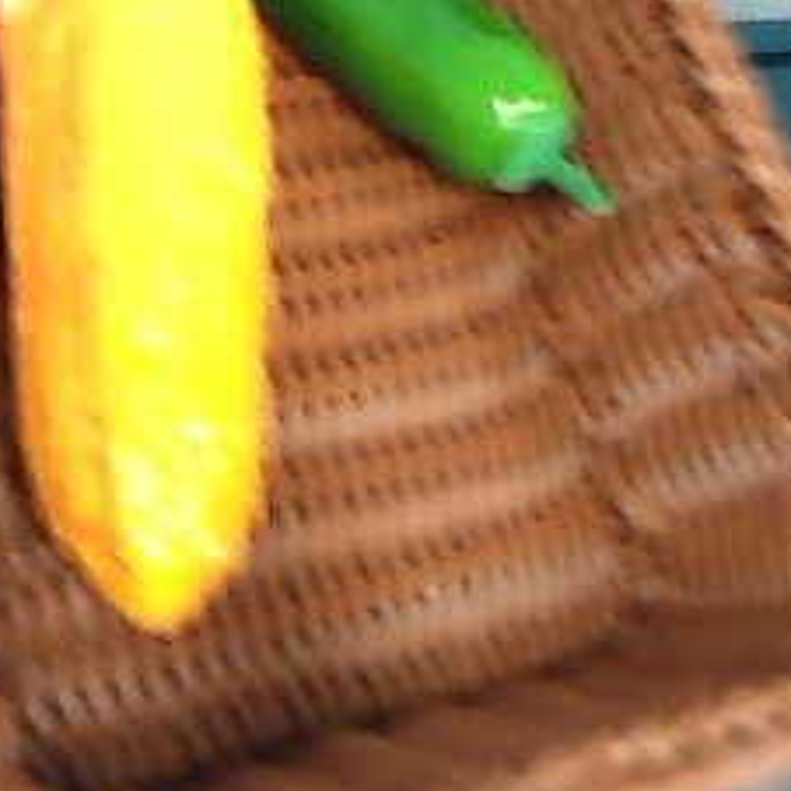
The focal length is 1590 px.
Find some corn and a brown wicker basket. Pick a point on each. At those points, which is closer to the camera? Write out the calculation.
Corn: at (131, 61), depth ≈ 27.2 cm
Brown wicker basket: at (614, 544), depth ≈ 33.2 cm
Compare the depths: 27.2 < 33.2
Closer to the camera: corn
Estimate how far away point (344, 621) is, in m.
0.302
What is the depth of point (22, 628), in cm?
27.8
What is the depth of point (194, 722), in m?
0.283
